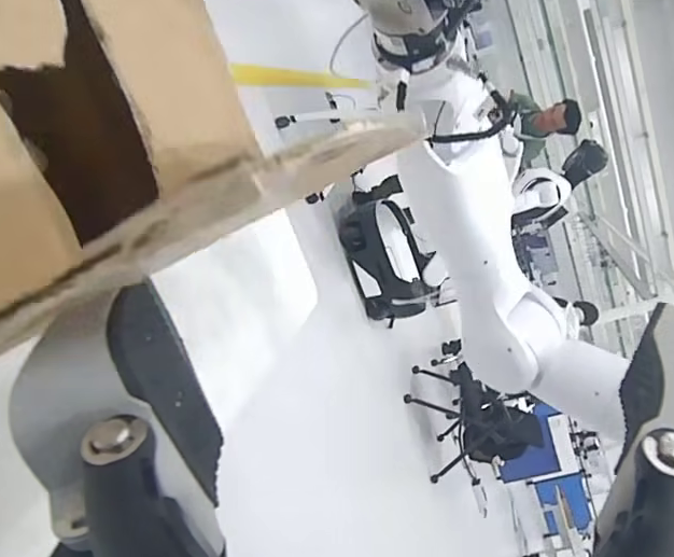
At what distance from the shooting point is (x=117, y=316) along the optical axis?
9.8 cm

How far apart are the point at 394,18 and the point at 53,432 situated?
37.3cm

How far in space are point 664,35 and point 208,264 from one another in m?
7.082

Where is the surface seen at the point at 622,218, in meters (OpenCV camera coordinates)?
(3.771, -0.805, 6.406)

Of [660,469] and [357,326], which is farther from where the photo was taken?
[357,326]

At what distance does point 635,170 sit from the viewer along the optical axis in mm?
6150

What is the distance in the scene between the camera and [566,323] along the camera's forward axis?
1.526ft

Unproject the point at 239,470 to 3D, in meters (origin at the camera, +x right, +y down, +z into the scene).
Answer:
(-0.327, 0.648, 1.768)

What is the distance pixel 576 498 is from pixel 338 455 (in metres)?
4.028

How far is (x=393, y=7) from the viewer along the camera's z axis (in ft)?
1.206

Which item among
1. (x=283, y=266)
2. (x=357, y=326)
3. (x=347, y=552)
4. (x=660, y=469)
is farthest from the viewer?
(x=357, y=326)

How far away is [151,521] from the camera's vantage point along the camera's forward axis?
0.244 ft

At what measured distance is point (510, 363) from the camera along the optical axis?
1.526 feet

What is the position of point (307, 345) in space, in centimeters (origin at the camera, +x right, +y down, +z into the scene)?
(-12.9, 30.4, 237.4)

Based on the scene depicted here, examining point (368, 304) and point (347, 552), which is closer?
point (347, 552)

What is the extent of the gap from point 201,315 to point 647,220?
7.145 metres

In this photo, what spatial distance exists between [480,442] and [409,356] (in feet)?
2.645

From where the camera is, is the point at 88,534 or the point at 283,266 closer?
the point at 88,534

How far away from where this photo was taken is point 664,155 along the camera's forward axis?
5995mm

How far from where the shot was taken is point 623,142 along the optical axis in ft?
20.021

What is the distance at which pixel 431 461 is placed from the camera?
346.7cm

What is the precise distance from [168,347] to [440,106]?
391 mm

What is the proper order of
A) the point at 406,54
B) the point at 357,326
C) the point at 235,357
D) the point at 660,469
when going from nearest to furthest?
the point at 660,469 < the point at 406,54 < the point at 235,357 < the point at 357,326
